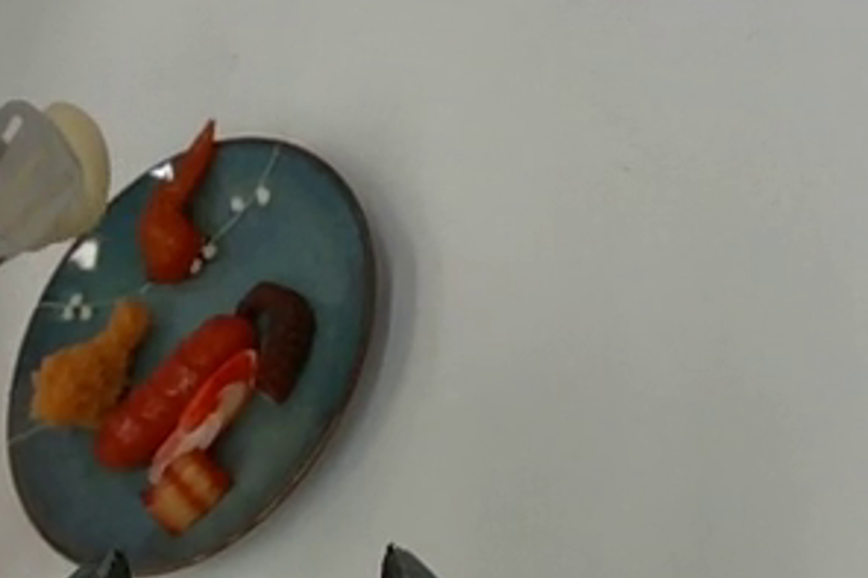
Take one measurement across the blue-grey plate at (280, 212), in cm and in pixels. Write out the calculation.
True span ≈ 20.7 cm
Edges: (75, 558), (307, 153)
Span in the image = sqrt((307 - 75)^2 + (558 - 153)^2) = 467 px
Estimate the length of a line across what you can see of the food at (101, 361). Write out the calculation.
True span ≈ 7.2 cm
Edges: (41, 421), (149, 314)
Span in the image = sqrt((149 - 41)^2 + (421 - 314)^2) = 152 px
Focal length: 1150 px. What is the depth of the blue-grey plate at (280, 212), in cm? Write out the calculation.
Distance from the camera = focal length * true span / span in the image = 1150 * 20.7 / 467 = 51.0 cm
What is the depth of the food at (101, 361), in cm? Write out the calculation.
Distance from the camera = focal length * true span / span in the image = 1150 * 7.2 / 152 = 54.5 cm
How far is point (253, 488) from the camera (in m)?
0.474
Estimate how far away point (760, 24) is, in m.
0.429
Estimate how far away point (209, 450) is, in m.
0.501
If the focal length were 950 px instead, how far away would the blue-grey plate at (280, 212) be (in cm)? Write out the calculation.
Distance from the camera = focal length * true span / span in the image = 950 * 20.7 / 467 = 42.1 cm
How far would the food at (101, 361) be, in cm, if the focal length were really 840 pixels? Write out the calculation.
Distance from the camera = focal length * true span / span in the image = 840 * 7.2 / 152 = 39.8 cm
